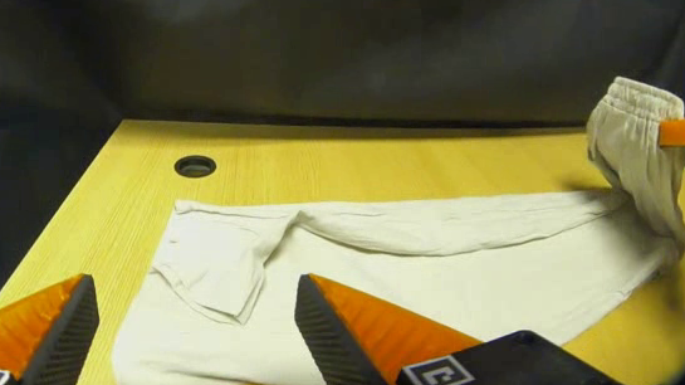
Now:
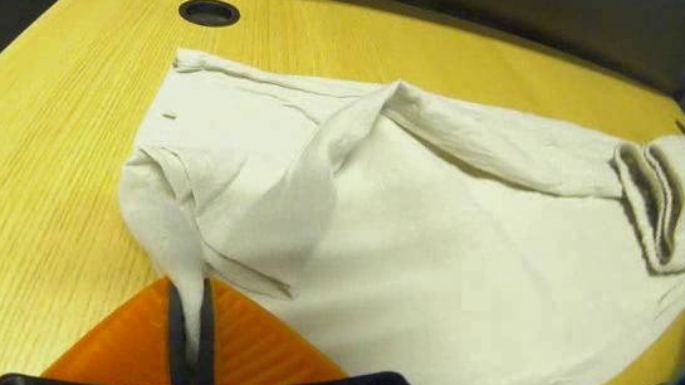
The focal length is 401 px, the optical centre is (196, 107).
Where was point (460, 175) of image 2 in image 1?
[356, 255]
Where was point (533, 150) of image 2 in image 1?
[429, 231]
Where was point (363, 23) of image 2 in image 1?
[309, 155]
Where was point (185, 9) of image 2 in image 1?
[179, 166]
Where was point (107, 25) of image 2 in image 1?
[126, 183]
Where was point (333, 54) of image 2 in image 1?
[280, 186]
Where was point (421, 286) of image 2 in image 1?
hidden
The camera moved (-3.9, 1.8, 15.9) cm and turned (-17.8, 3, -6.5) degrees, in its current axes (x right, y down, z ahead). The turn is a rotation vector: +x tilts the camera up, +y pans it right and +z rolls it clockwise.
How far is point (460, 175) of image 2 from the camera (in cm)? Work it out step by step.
Match in image 1: (356, 255)
Lens distortion: too large to triangulate
Depth ≈ 18.8 cm
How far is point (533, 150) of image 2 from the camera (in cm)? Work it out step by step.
Match in image 1: (429, 231)
Lens distortion: too large to triangulate
Depth ≈ 20.6 cm
